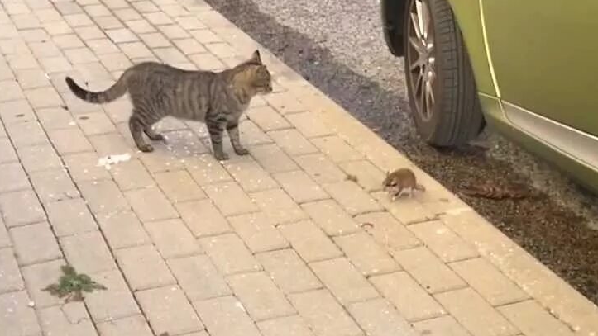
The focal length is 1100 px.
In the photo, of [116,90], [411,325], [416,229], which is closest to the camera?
[411,325]

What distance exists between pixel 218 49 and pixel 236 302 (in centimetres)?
279

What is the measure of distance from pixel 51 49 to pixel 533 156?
2.98m

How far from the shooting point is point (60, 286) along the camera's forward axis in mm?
3971

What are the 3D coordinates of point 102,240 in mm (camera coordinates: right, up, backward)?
(-768, -284, -4318)

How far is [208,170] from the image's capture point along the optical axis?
4.99 metres

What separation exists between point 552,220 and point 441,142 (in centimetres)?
74

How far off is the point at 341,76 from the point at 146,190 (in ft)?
6.16

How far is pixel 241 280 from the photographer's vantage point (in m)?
4.04

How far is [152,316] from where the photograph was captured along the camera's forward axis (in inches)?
150

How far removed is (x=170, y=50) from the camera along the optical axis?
21.2 feet

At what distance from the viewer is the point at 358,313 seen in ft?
12.6

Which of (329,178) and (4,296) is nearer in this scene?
(4,296)

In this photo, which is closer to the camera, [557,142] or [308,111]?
[557,142]

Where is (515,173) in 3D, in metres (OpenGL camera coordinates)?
(1.00, -0.03, -5.05)

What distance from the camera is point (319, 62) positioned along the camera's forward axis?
6525 mm

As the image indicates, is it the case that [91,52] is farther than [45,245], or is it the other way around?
[91,52]

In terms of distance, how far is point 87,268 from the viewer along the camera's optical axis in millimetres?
4110

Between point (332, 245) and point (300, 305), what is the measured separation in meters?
0.47

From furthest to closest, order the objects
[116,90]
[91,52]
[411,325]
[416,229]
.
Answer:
[91,52] > [116,90] > [416,229] > [411,325]

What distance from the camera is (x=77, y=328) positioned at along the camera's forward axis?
3734mm

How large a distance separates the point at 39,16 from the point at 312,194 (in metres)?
3.10

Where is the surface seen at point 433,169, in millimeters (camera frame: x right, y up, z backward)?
(625, -8, -5084)
